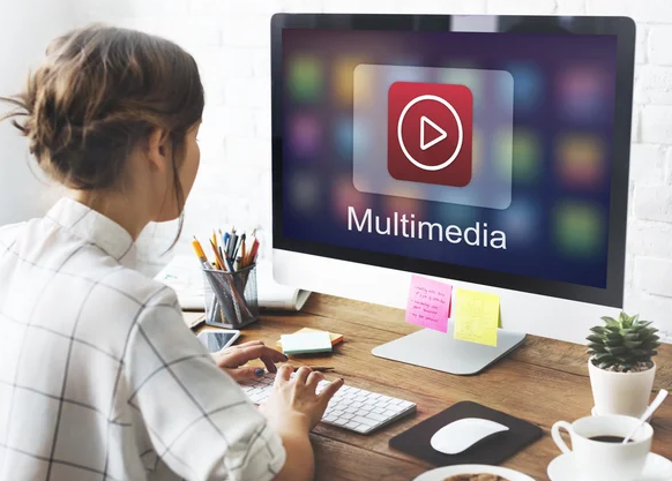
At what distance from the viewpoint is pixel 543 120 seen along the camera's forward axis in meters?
1.27

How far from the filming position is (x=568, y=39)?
4.04 feet

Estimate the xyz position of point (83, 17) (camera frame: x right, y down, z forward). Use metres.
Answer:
(-0.66, -0.58, 2.45)

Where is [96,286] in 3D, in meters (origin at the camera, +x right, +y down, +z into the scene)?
(-0.26, 0.05, 1.01)

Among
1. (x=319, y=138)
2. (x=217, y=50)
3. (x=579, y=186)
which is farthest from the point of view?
(x=217, y=50)

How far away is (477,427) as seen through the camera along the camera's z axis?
1.20 m

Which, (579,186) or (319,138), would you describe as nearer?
(579,186)

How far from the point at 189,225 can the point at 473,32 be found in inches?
49.8

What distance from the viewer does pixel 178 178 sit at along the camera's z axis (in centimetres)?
117

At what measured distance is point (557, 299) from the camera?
132cm

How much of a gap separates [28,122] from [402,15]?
56 centimetres

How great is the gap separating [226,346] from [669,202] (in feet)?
2.64

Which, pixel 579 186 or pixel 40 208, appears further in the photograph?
pixel 40 208

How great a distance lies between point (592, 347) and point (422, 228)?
1.05 ft

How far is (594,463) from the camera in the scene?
1024mm

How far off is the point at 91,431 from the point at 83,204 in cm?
26

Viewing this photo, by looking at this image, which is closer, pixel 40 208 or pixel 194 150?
pixel 194 150

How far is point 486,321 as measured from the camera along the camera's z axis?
4.59ft

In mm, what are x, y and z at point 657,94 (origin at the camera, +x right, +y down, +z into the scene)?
(553, -252, 1620)

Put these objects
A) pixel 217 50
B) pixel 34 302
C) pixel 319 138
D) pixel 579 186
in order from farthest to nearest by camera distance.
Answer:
pixel 217 50 > pixel 319 138 > pixel 579 186 > pixel 34 302

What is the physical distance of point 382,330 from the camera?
1616mm

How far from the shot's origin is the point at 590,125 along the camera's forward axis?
123 centimetres

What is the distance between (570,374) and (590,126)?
15.3 inches
